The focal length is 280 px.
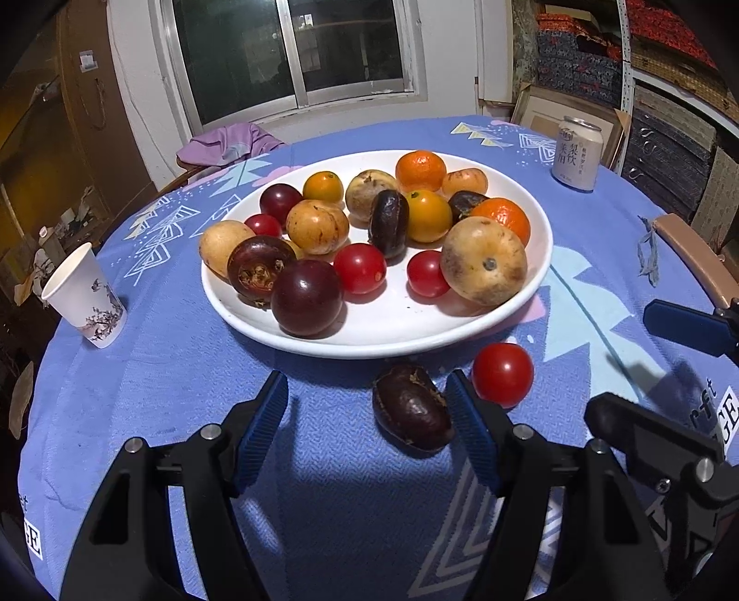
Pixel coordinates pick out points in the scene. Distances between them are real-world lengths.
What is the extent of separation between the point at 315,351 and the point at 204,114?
150.8 cm

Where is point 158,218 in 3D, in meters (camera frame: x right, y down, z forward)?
(-0.340, -0.143, 0.361)

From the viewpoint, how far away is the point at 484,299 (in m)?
0.128

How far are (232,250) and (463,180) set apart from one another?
0.183 metres

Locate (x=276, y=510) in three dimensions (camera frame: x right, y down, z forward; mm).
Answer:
(-40, 93, 100)

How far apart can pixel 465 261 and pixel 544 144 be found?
44.3 centimetres

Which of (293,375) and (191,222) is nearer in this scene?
(293,375)

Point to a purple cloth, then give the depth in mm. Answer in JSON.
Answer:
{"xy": [227, 144], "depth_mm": 811}

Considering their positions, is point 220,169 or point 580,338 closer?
point 580,338

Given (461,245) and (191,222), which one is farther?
(191,222)

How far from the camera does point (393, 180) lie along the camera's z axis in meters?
0.210

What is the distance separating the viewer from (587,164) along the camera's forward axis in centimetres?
23.3

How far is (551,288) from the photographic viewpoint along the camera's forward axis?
0.549 feet

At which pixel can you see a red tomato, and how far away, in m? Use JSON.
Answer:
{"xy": [502, 373], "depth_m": 0.110}

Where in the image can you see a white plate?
(370,345)

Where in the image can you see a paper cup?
[86, 301]

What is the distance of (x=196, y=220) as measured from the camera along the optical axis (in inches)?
12.65

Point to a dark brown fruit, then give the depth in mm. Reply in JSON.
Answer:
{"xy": [411, 409], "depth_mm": 100}

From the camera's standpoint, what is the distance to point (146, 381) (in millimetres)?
154

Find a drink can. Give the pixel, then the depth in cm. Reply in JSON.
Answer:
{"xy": [578, 155], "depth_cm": 23.3}

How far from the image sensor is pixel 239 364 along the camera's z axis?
159 mm

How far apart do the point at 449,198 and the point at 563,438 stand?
198 mm

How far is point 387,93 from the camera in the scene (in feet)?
3.651
